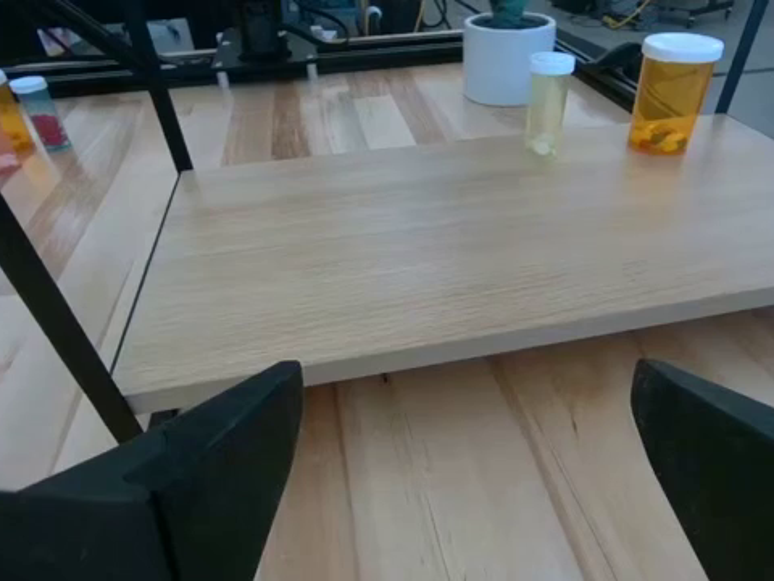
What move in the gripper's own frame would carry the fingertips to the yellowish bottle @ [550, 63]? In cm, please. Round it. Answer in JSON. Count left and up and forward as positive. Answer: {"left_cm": -7, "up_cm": 8, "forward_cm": 26}
